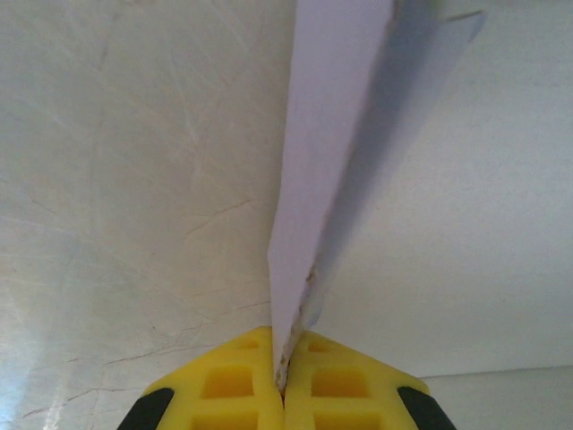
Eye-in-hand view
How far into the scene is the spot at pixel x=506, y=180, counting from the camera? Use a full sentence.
The camera sees the spot at pixel x=506, y=180 at a depth of 8.5 centimeters.
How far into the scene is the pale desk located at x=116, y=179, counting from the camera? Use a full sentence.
The camera sees the pale desk located at x=116, y=179 at a depth of 7.0 centimeters.
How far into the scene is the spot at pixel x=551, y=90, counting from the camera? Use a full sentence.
The camera sees the spot at pixel x=551, y=90 at a depth of 7.2 centimeters.
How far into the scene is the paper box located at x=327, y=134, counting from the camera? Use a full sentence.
The camera sees the paper box located at x=327, y=134 at a depth of 5.9 centimeters.
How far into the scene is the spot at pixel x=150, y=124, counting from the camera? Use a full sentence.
The camera sees the spot at pixel x=150, y=124 at a depth of 6.5 centimeters.
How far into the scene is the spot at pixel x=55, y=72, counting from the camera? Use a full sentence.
The camera sees the spot at pixel x=55, y=72 at a depth of 5.7 centimeters.
